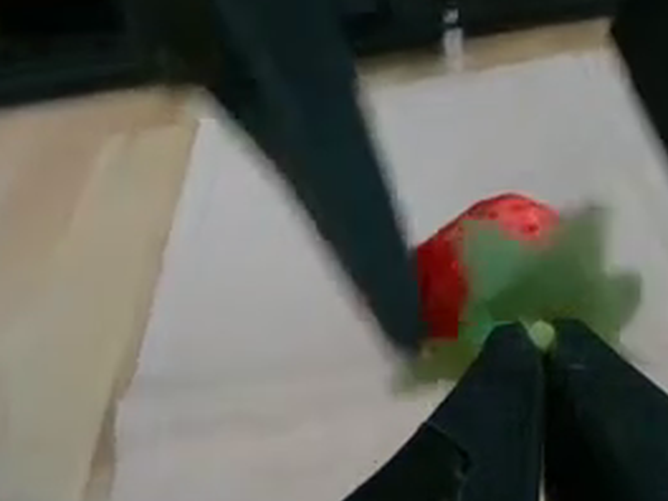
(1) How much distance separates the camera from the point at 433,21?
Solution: 51.8 cm.
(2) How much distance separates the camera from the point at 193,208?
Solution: 44.1 cm.
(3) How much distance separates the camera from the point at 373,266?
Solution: 12.2 cm.
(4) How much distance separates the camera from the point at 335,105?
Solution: 12.3 cm.
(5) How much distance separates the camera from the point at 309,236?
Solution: 40.5 cm.
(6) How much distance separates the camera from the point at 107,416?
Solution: 34.9 cm.
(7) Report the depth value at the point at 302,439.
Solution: 31.7 cm.
